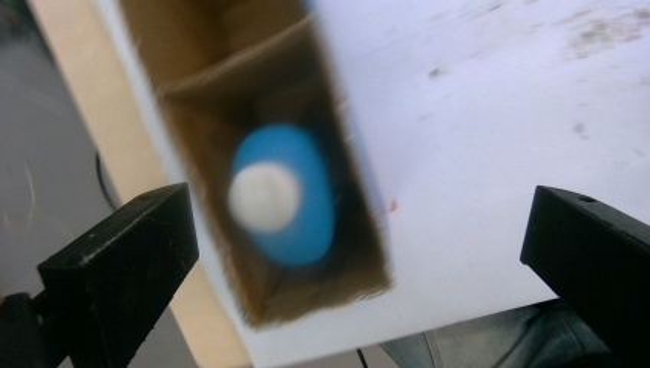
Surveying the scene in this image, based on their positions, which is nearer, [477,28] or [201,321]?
[477,28]

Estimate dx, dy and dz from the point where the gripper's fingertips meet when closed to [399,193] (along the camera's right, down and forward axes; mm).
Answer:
(66, 2, 226)

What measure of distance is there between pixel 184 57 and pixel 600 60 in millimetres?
350

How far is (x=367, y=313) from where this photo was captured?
1.202 ft

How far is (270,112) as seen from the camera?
0.336 meters

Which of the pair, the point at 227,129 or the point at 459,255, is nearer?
the point at 227,129

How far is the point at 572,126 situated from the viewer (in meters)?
0.307

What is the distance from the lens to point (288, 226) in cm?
16.4

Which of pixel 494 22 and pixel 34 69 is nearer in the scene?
pixel 494 22

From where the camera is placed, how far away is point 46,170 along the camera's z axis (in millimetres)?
1196

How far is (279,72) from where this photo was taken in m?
0.250

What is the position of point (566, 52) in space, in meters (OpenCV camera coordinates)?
(0.218, -0.119, 0.298)

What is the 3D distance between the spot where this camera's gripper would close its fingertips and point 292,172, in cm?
5.4

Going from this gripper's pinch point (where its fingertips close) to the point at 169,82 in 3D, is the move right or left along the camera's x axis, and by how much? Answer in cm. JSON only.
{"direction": "left", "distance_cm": 10.3}

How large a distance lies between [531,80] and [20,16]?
1486 mm

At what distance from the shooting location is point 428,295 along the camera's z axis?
1.161 feet

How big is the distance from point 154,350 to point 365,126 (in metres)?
1.348

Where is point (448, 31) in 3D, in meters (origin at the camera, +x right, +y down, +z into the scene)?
(0.114, -0.142, 0.307)

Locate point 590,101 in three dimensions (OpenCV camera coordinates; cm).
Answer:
(24.3, -7.5, 30.2)

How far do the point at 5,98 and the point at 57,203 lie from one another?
394 mm

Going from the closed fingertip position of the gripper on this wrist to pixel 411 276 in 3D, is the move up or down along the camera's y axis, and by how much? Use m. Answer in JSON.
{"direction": "down", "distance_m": 0.091}

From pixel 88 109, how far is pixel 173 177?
132 millimetres

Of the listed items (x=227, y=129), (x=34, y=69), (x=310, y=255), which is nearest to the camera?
(x=310, y=255)

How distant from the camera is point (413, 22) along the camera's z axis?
310mm

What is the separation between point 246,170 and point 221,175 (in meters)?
0.073

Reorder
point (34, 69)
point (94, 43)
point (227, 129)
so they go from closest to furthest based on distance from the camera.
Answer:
point (227, 129) < point (94, 43) < point (34, 69)

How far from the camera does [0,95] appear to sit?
115.2 cm
